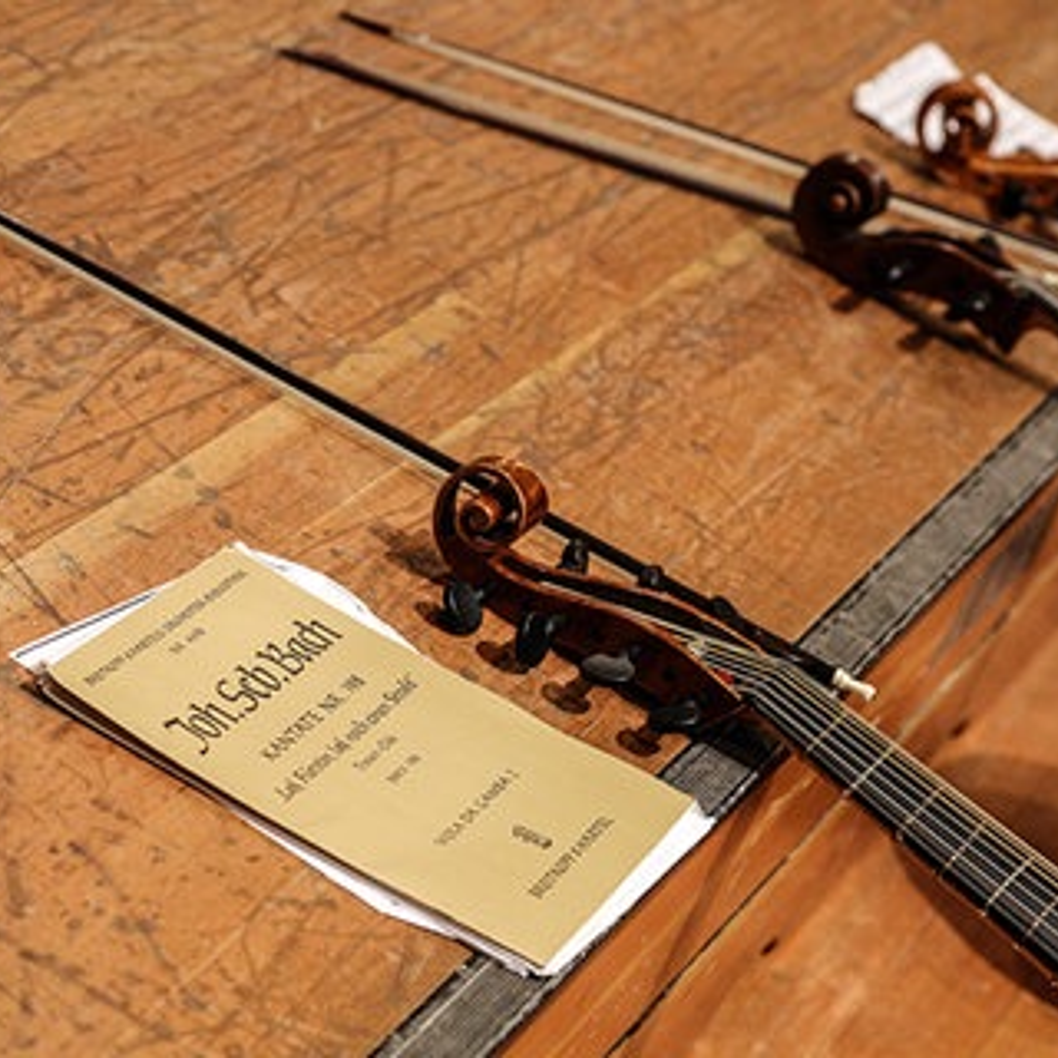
the cello scroll at (1026, 173) or the yellow sheet music cover farther away: the cello scroll
which farther the point at (461, 34) or the point at (375, 408): the point at (461, 34)
camera-to-point at (319, 266) distance: 1.95m
